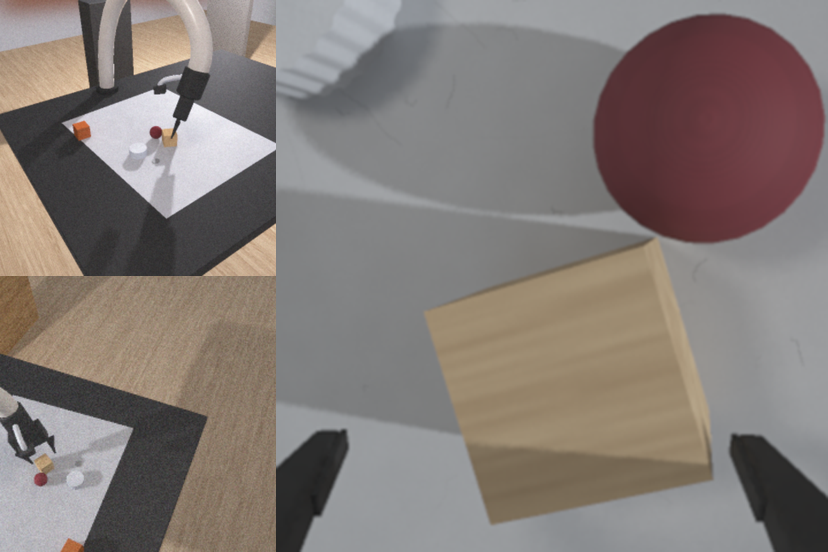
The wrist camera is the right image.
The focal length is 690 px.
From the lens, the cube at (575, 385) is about 11.4 cm away.
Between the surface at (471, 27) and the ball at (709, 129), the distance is 7.0 cm.
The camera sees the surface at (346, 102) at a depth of 16.0 cm.
